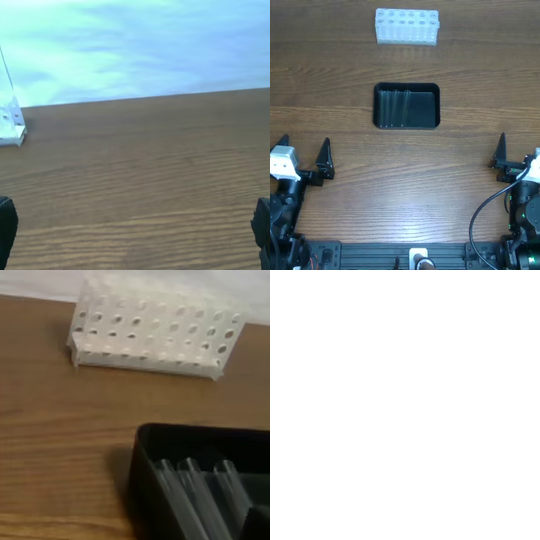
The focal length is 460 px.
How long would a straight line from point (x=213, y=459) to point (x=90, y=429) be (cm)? 10.4
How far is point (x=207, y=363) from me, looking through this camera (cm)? 54.3
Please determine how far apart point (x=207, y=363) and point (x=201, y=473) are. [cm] 17.1
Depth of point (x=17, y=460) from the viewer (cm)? 35.5
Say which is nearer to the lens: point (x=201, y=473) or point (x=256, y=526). point (x=256, y=526)
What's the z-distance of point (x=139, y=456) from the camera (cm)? 35.1
